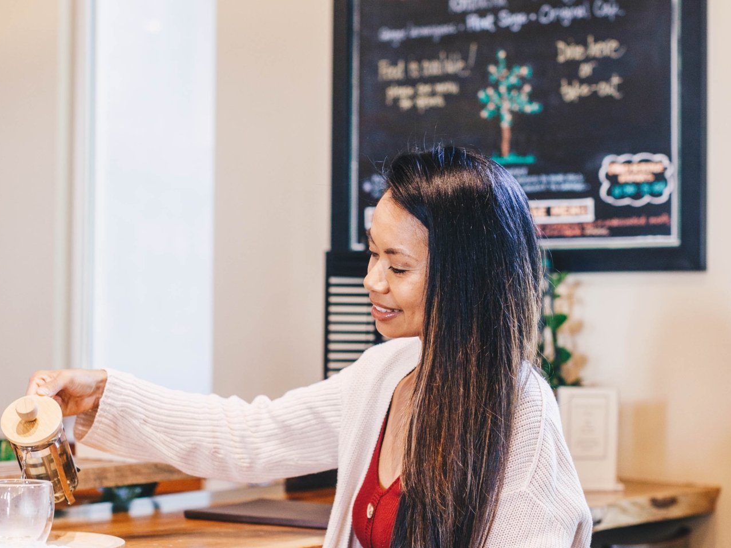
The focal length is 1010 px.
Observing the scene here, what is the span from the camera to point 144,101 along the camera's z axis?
3558 millimetres

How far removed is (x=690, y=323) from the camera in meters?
2.38

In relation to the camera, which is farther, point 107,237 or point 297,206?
point 107,237

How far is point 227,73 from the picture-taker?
10.0ft

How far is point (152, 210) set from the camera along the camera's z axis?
3.52 m

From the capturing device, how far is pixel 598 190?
249 cm

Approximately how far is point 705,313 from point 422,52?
102cm

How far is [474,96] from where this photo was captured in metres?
2.66

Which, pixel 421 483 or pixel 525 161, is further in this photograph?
pixel 525 161

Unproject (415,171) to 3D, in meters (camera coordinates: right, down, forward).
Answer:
(0.08, -0.16, 1.52)

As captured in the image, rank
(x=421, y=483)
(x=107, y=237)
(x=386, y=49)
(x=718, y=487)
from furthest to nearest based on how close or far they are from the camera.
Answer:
1. (x=107, y=237)
2. (x=386, y=49)
3. (x=718, y=487)
4. (x=421, y=483)

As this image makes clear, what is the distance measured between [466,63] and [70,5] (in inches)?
65.1

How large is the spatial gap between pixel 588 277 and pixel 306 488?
0.87m

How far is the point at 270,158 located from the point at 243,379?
66 cm

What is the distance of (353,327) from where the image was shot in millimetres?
2617

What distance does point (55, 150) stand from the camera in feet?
11.7

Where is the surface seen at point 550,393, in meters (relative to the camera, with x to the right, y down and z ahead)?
(0.27, 0.18, 1.50)

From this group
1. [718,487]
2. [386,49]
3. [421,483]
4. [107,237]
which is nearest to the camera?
[421,483]

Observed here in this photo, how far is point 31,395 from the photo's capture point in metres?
1.44

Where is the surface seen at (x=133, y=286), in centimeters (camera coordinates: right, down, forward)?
(-82, 5, 352)

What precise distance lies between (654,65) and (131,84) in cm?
191

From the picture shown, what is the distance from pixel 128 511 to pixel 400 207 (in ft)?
2.87

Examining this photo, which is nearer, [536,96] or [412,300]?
[412,300]
